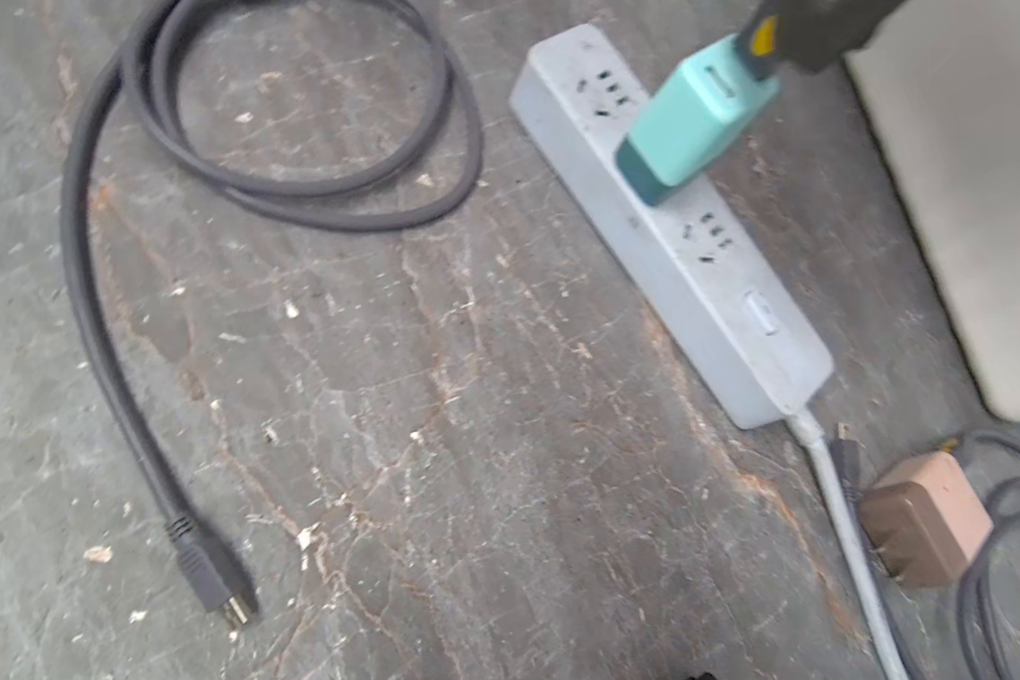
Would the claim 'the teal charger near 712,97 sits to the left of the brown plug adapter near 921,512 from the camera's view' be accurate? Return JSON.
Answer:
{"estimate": "yes"}
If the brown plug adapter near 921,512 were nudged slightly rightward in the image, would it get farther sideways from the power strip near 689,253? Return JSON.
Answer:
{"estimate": "yes"}
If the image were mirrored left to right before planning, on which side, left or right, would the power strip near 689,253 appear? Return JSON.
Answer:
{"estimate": "left"}
